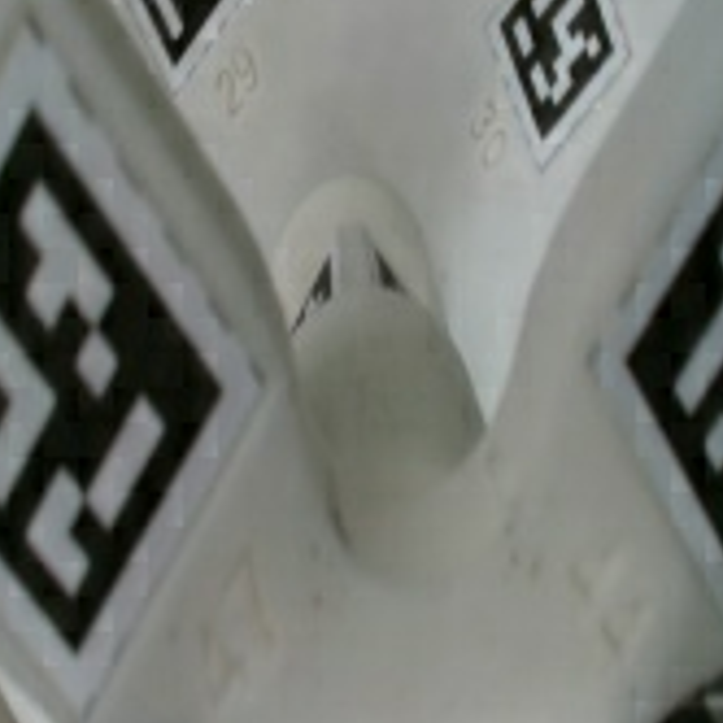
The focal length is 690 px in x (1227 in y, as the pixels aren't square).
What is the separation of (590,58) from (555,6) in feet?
0.038

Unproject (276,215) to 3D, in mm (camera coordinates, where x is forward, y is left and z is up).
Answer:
(168, 21, 20)

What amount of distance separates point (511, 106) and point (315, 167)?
4.8 cm

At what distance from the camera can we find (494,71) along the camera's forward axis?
165mm

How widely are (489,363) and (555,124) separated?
0.038 m

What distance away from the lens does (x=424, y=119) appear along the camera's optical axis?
0.545 ft

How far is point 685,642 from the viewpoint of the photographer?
69mm

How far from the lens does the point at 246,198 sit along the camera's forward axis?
0.547 ft

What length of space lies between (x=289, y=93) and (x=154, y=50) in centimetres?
3.1

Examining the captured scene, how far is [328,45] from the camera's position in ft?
0.528

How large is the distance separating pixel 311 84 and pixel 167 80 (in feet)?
0.108

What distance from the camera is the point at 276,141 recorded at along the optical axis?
6.48 inches

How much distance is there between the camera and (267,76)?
0.161m

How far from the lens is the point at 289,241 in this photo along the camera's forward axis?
166 millimetres

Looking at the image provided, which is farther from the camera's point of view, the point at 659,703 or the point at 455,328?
the point at 455,328

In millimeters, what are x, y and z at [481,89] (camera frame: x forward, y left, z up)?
(166, -29, 37)

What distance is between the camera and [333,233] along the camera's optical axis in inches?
6.04

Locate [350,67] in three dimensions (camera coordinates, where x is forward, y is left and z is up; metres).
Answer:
(0.162, 0.003, 0.039)

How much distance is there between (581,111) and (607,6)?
0.047ft
